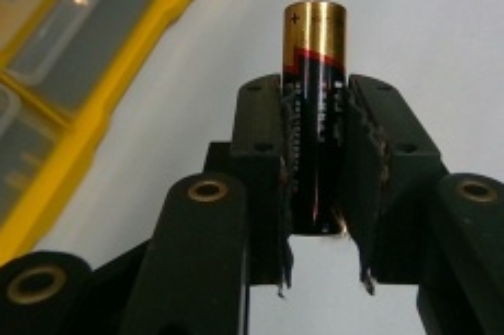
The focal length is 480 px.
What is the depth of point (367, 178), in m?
0.08
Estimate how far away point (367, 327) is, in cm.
26.6
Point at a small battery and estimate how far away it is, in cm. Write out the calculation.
Location: (316, 18)
Edge pixels: (314, 1), (314, 233)
Size in pixels = 233 - 1 = 232 px
Physical size ~ 4.5 cm
Depth = focal length * physical size / size in pixels = 480 * 4.5 / 232 = 9.3 cm
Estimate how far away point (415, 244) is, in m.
0.07
